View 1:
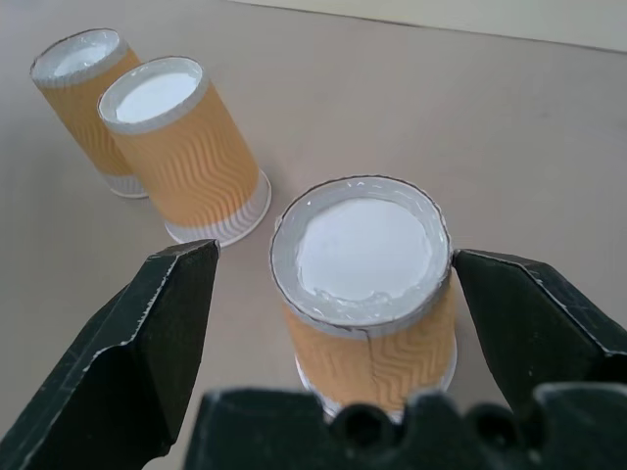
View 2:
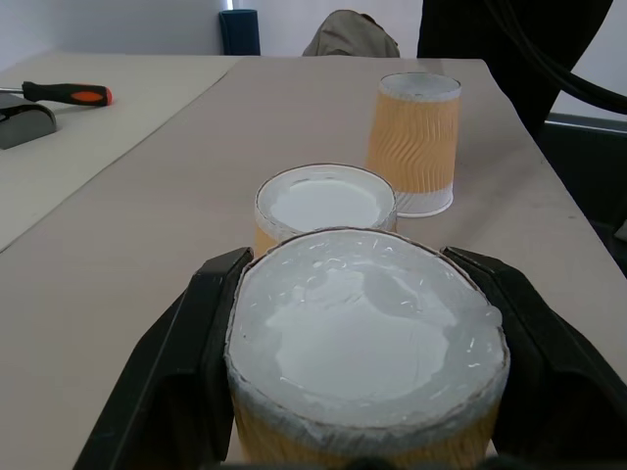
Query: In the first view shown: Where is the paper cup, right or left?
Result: left
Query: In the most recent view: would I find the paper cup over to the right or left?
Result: right
